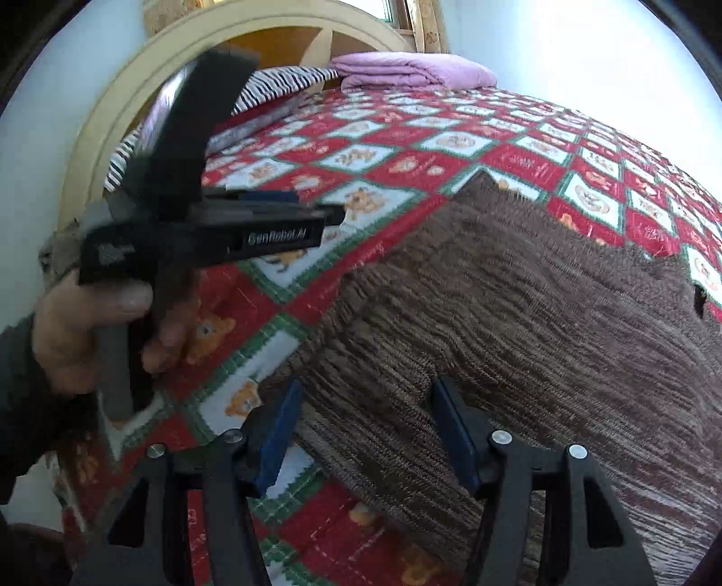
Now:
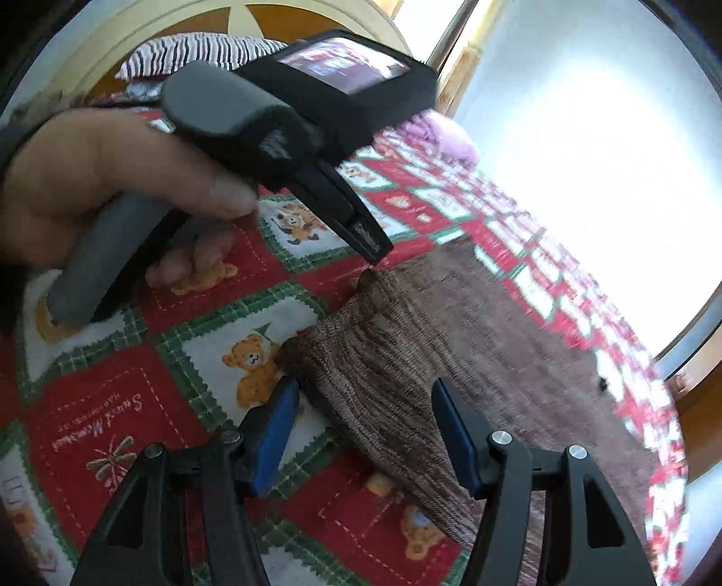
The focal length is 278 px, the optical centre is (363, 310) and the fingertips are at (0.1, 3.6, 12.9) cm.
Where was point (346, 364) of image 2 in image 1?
[320, 391]
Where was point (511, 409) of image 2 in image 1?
[554, 391]
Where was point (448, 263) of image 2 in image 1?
[459, 215]
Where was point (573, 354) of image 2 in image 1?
[651, 272]
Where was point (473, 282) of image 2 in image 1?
[495, 225]
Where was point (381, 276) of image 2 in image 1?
[357, 276]
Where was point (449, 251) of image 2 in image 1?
[457, 200]
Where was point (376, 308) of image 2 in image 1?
[355, 313]
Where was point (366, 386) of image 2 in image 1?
[346, 406]
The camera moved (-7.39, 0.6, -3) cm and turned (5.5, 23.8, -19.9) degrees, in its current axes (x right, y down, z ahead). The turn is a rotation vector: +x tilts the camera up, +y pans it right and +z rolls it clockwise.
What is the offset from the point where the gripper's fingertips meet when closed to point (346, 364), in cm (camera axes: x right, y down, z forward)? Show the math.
In image 1: (320, 391)
Lens distortion: small
Corrected for the turn = (320, 391) rotated by (-5.5, -23.8, 19.9) degrees = (144, 393)
Parallax in x = 144 - 346 = -202 px
Pixels from centre = 144 - 363 = -219 px
Depth = (focal length * move right - pixels from centre * move ahead) / parallax = (278 * (-7.39) - (-219) * (-3)) / (-202) = (-2054.42 - 657) / (-202) = -2711.42 / (-202) = 13.4 cm
Right of the camera = (x - centre x) * depth / focal length = (346 - 363) * 13.4 / 278 = -0.8 cm
Down from the camera = (y - centre y) * depth / focal length = (364 - 310) * 13.4 / 278 = 2.6 cm
From the fingertips = (right, down, depth) - fingertips = (-0.8, 2.6, 13.4) - (0.1, 3.6, 12.9) = (-0.9, -1.0, 0.5) cm
Between the fingers? maybe
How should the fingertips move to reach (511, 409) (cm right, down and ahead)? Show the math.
In image 1: (554, 391)
Lens distortion: large, but it mostly cancels out here
Corrected for the turn = (554, 391) rotated by (-5.5, -23.8, 19.9) degrees = (385, 442)
Parallax in x = 385 - 511 = -126 px
Pixels from centre = 385 - 363 = 22 px
Depth = (focal length * move right - pixels from centre * move ahead) / parallax = (278 * (-7.39) - 22 * (-3)) / (-126) = (-2054.42 - (-66)) / (-126) = -1988.42 / (-126) = 15.8 cm
Right of the camera: about 10.0 cm
Down from the camera: about 6.6 cm
From the fingertips = (right, down, depth) - fingertips = (10.0, 6.6, 15.8) - (0.1, 3.6, 12.9) = (9.9, 3.0, 2.9) cm
Between the fingers? no
